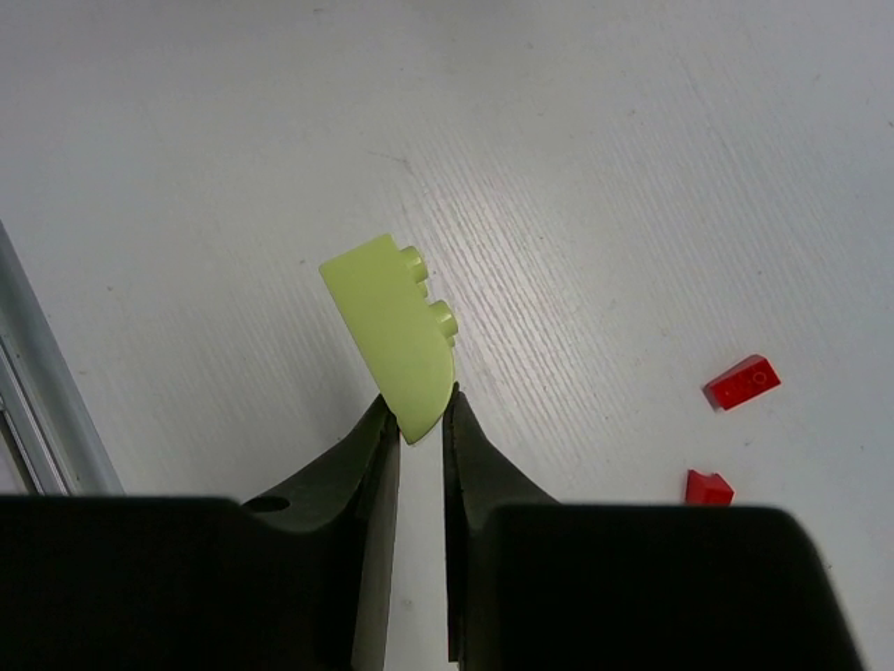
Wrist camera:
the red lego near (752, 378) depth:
11 in
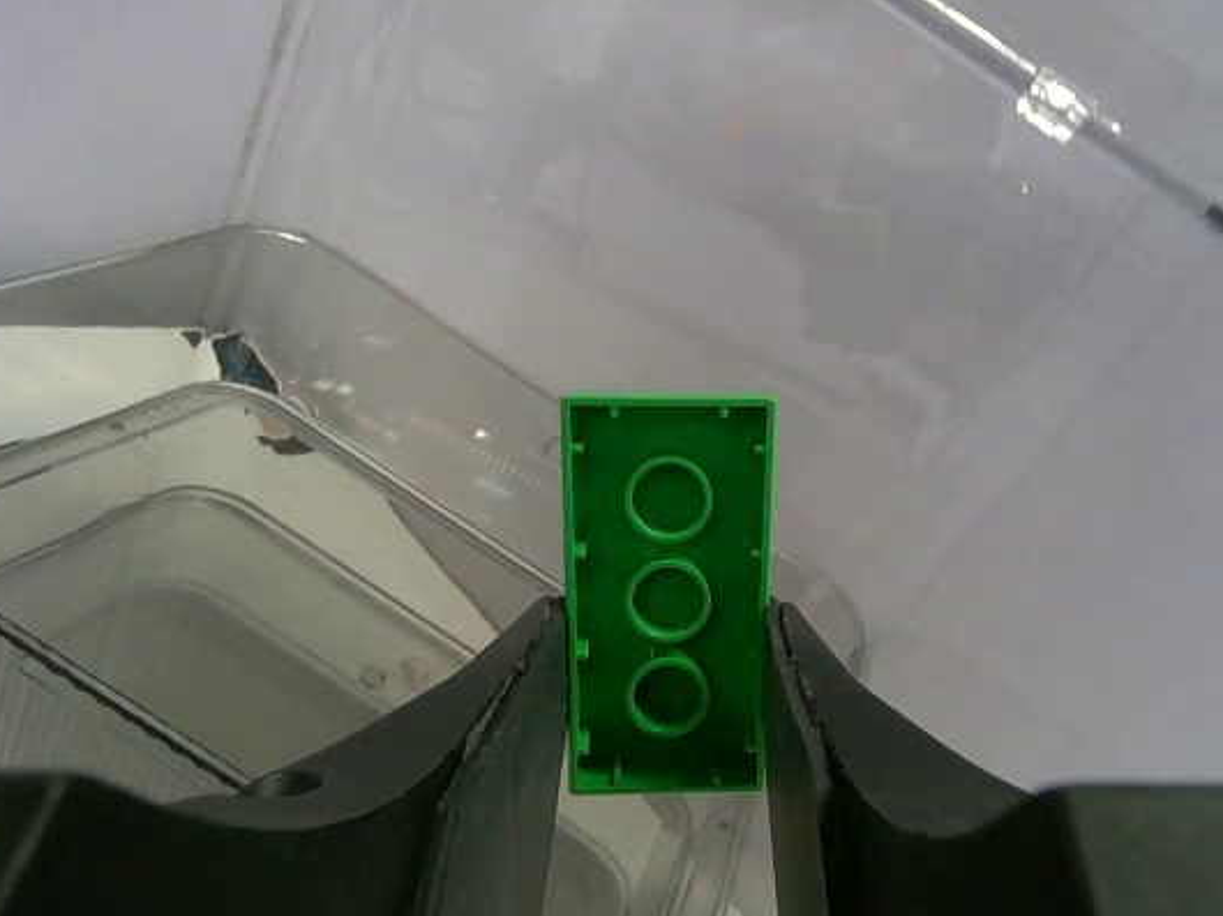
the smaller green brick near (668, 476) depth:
5 in
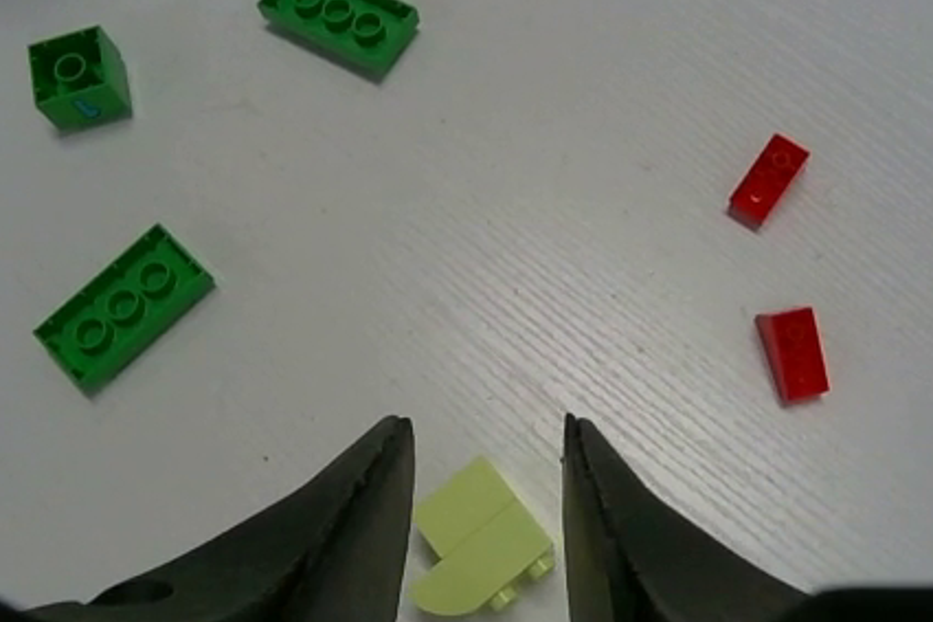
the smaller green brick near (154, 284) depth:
13 in
